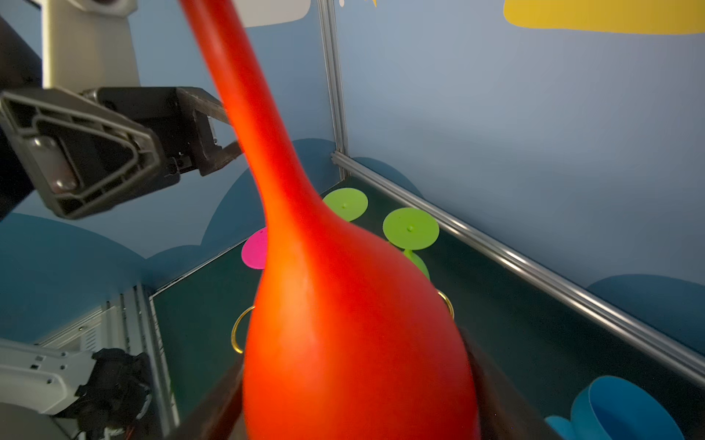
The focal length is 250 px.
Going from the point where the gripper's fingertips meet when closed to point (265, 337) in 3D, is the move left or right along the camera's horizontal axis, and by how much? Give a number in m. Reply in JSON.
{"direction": "left", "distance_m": 0.021}

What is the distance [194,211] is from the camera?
71.1cm

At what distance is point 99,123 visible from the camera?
0.127 m

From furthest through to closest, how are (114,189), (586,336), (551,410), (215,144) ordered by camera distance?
1. (586,336)
2. (551,410)
3. (215,144)
4. (114,189)

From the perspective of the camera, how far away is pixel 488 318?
1.782ft

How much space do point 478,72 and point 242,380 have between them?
0.570 m

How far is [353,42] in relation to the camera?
2.256 ft

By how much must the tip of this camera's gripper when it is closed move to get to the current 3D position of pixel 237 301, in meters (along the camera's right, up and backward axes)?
(-0.298, -0.188, -0.536)

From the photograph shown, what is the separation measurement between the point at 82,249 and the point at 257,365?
811mm

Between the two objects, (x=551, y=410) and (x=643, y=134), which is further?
(x=551, y=410)

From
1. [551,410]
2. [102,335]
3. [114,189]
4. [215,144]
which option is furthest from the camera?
[102,335]

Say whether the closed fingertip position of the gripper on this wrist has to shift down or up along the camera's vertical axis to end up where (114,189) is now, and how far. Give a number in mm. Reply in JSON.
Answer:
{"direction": "up", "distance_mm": 57}

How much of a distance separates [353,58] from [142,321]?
85.2 cm

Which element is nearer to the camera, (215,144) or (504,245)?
(215,144)

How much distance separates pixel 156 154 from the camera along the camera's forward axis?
0.421 feet

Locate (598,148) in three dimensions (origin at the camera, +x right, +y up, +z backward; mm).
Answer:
(397, 81, -402)

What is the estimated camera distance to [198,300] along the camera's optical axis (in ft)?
2.104

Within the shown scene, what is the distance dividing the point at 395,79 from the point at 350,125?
260mm

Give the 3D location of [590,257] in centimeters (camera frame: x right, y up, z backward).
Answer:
(46.5, -10.5, -48.8)

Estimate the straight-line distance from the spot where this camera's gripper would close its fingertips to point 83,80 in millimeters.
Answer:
214

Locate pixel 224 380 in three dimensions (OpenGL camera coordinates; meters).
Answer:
(-0.034, -0.044, -0.065)

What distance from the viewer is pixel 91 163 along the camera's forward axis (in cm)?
14.0

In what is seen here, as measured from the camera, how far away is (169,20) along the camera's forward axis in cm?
51.5

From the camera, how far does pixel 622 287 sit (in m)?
0.469

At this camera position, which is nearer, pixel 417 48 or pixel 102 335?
pixel 417 48

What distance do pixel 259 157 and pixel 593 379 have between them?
26.52 inches

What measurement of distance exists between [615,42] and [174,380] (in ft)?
3.049
